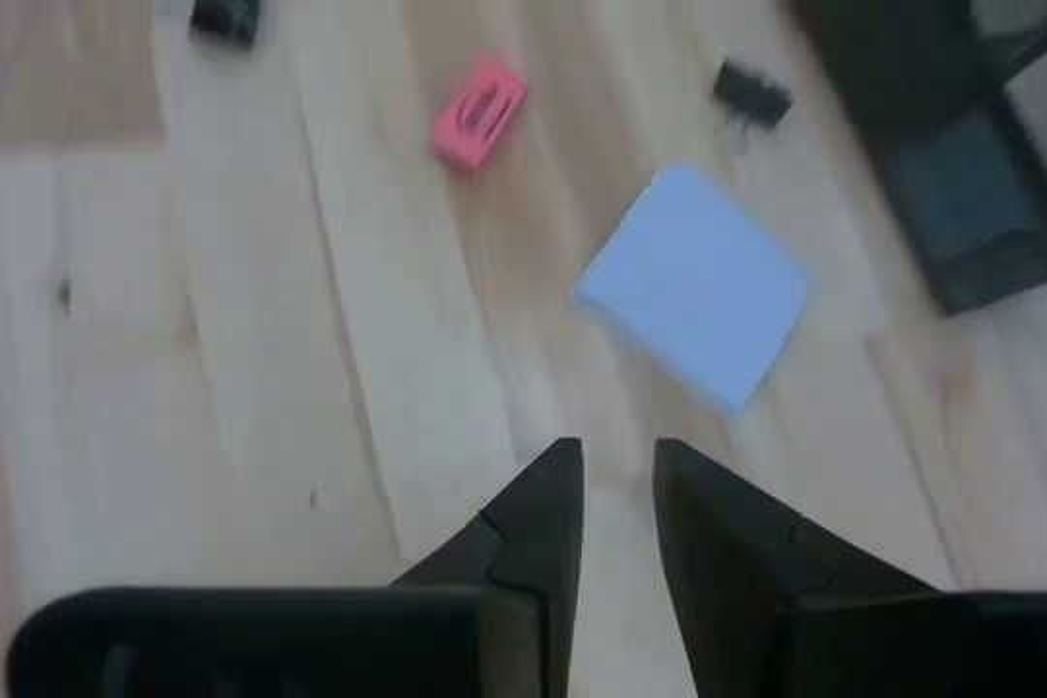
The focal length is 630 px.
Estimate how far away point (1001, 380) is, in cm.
27.9
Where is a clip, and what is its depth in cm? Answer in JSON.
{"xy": [749, 88], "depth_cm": 26.9}
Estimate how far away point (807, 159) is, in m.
0.282
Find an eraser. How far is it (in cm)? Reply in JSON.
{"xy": [477, 111], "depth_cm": 23.4}
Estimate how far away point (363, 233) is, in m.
0.216
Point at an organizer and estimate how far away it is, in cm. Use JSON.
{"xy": [997, 144], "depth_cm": 31.8}
